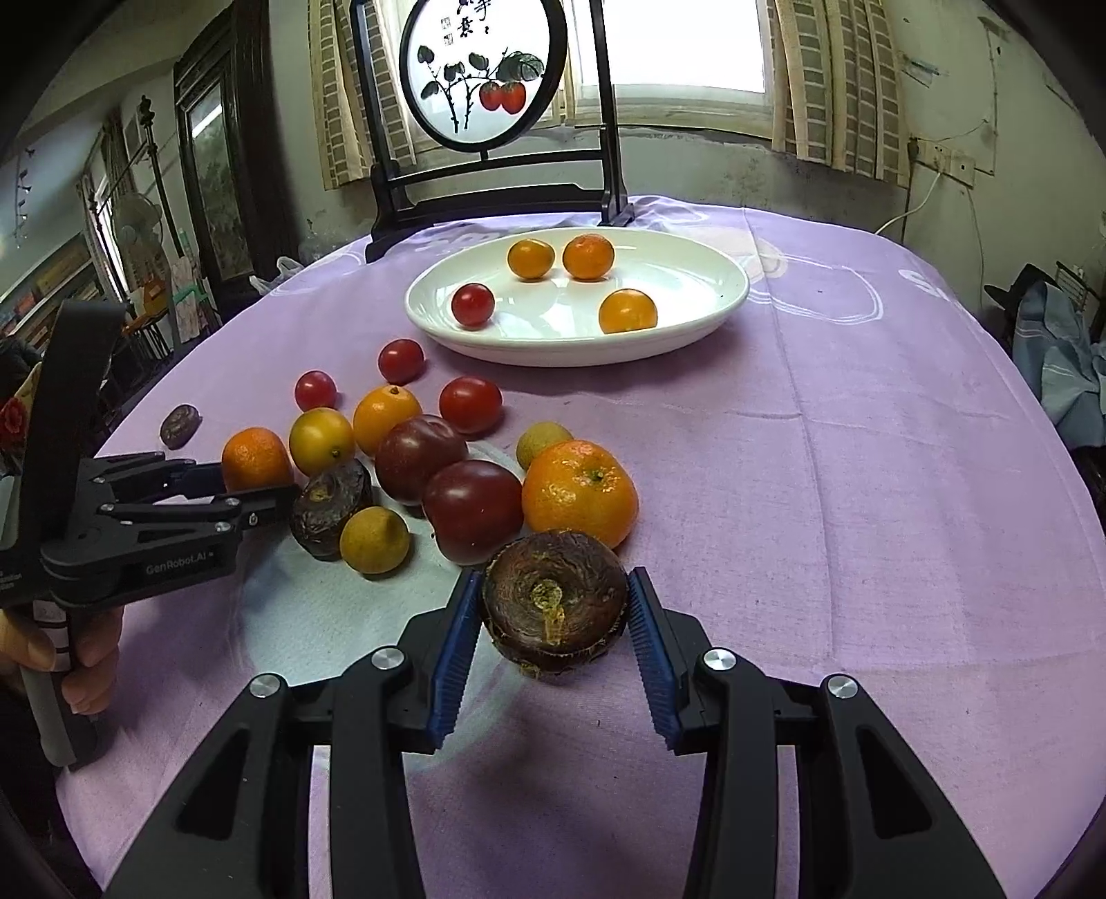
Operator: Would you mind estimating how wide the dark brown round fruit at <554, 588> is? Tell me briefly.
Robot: 0.038 metres
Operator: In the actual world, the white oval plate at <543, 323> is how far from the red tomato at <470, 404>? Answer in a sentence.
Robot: I get 0.113 metres.
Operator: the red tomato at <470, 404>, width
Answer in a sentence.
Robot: That'd be about 0.032 metres.
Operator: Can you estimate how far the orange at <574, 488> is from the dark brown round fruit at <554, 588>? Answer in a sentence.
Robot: I get 0.043 metres.
